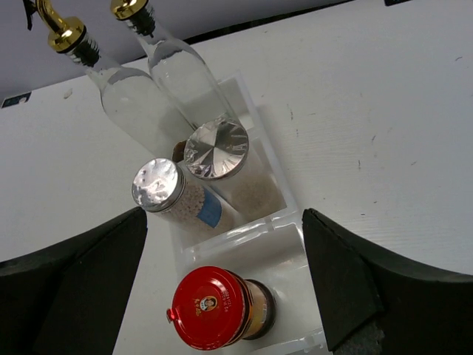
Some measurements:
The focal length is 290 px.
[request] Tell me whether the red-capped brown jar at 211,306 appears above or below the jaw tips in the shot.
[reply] below
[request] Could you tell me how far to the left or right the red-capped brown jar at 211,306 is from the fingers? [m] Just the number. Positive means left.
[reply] 0.015
